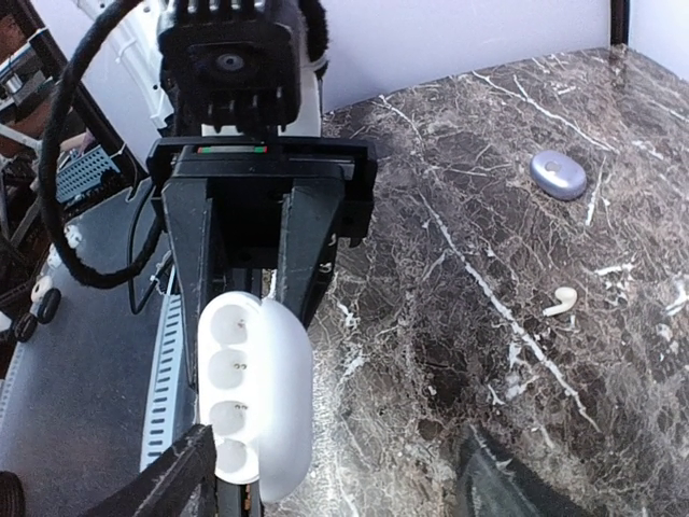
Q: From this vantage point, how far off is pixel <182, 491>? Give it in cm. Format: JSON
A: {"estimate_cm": 7.5}
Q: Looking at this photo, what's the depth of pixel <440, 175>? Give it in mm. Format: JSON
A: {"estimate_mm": 387}
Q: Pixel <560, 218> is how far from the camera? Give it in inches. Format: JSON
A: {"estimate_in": 11.8}
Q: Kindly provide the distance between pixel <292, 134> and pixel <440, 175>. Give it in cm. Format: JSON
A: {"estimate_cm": 27.1}
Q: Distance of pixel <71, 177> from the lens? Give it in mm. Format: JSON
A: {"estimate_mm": 706}
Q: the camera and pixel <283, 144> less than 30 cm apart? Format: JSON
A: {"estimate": true}
